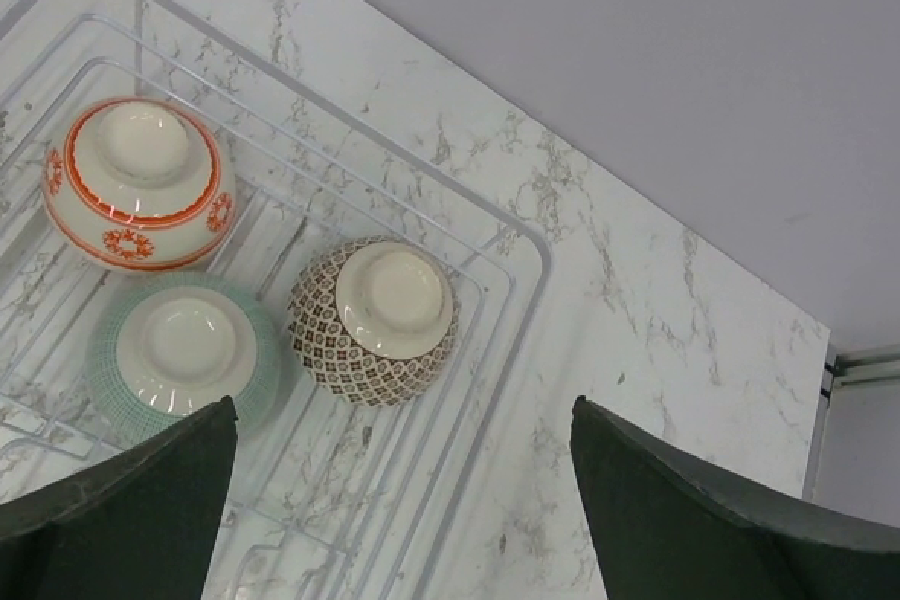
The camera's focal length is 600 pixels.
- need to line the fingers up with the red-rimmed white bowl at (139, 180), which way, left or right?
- left
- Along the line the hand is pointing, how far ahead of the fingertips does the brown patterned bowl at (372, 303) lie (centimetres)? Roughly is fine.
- 16 cm
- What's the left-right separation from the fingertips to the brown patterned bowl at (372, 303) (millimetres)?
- left: 18 mm
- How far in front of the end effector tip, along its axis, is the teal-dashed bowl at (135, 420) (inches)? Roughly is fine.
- 3 in
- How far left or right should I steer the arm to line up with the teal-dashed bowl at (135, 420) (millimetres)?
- left: 141 mm
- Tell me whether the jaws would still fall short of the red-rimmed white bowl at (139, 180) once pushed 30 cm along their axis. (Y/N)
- N
